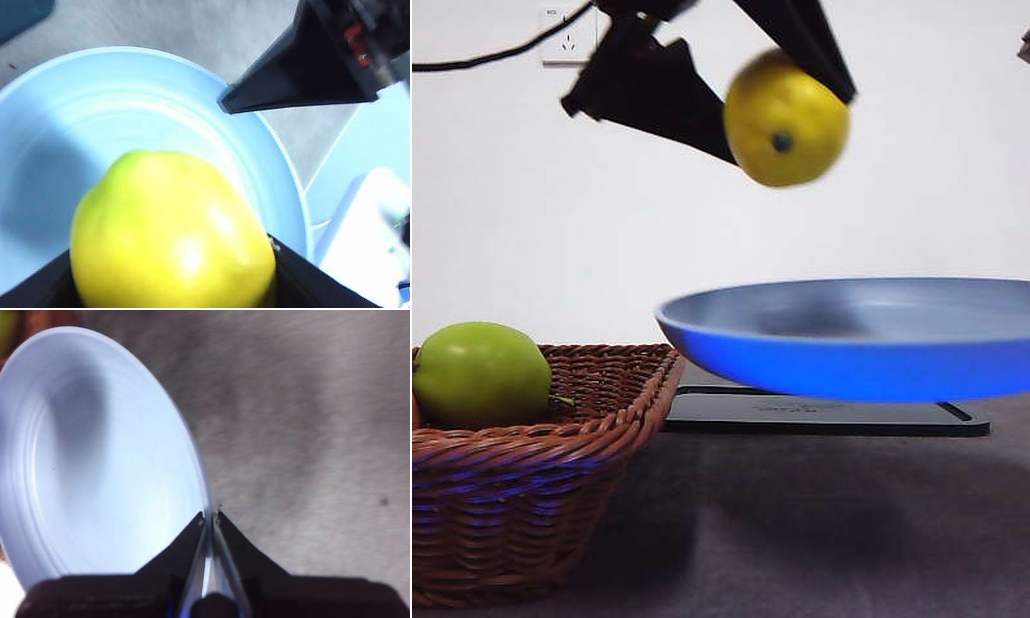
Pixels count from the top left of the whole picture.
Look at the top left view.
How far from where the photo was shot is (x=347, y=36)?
0.205 meters

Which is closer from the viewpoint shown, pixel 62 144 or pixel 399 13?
pixel 399 13

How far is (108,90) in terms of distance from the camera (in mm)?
261

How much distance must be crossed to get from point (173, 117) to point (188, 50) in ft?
0.467

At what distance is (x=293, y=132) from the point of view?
424mm

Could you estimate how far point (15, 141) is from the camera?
23.1 cm

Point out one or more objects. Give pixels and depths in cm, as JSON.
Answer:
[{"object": "plate", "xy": [60, 155], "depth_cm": 25.3}, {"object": "lemon", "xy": [174, 266], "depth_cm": 9.2}]

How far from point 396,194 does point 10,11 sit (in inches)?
16.06

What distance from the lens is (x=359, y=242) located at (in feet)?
1.322

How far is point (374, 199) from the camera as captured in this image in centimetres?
43.6

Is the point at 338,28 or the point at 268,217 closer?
the point at 338,28

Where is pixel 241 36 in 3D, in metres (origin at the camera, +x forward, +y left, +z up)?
(0.443, -0.037, 0.123)

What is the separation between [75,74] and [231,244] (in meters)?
0.177

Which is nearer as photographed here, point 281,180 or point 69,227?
point 69,227

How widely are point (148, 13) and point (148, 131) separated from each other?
0.170 metres

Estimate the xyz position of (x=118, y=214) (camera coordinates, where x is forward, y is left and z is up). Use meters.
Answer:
(0.097, 0.021, -0.014)

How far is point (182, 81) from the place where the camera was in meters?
0.268

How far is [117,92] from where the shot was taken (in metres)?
0.265
